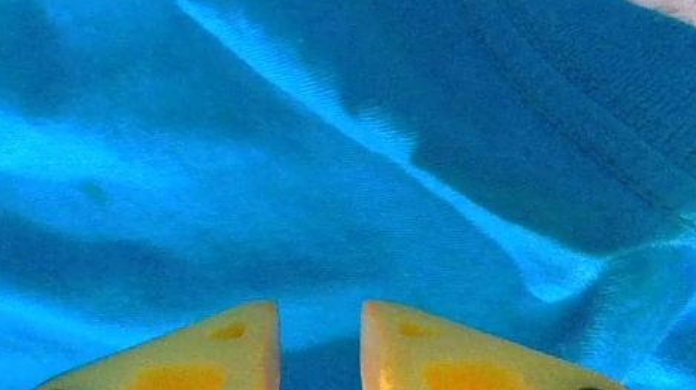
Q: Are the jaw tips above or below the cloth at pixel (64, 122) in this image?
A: Below.
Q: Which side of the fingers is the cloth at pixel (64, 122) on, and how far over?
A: Left by 0.060 metres.
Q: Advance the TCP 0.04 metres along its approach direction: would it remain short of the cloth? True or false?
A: True.
